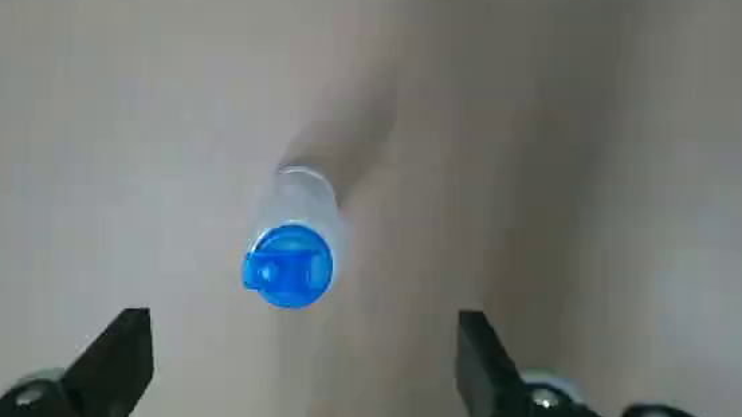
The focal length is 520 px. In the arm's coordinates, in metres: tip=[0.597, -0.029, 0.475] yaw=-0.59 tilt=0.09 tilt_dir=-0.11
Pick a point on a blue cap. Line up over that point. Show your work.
Blue cap: at (289, 263)
Spot straight below the gripper: (304, 158)
Error right in the picture ≈ -0.012 m
Error up in the picture ≈ -0.054 m
Picture right, in the arm's axes = (cos(yaw), sin(yaw)) = (cos(-0.59), sin(-0.59)) = (0.831, -0.556)
Picture up, in the arm's axes = (-sin(yaw), cos(yaw)) = (0.556, 0.831)
Move = error right * picture right + error up * picture up = -0.012 * (0.831, -0.556) + (-0.054) * (0.556, 0.831) = (-0.040, -0.038) m
Goal = tip + move = (0.597, -0.029) + (-0.040, -0.038) = (0.557, -0.067) m
Distance to move = sqrt((-0.040)^2 + (-0.038)^2) = 0.055 m
Lined up before moving (within 0.02 m)? 0.055 >= 0.02, so no
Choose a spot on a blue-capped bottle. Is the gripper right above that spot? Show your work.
Blue-capped bottle: at (298, 236)
Spot straight below the gripper: (304, 158)
Error right in the picture ≈ -0.006 m
Error up in the picture ≈ -0.036 m
Picture right, in the arm's axes = (cos(yaw), sin(yaw)) = (cos(-0.59), sin(-0.59)) = (0.831, -0.556)
Picture up, in the arm's axes = (-sin(yaw), cos(yaw)) = (0.556, 0.831)
Move = error right * picture right + error up * picture up = -0.006 * (0.831, -0.556) + (-0.036) * (0.556, 0.831) = (-0.025, -0.027) m
Goal = tip + move = (0.597, -0.029) + (-0.025, -0.027) = (0.572, -0.056) m
Distance to move = sqrt((-0.025)^2 + (-0.027)^2) = 0.037 m
Lined up (within 0.02 m)? 0.037 >= 0.02, so no
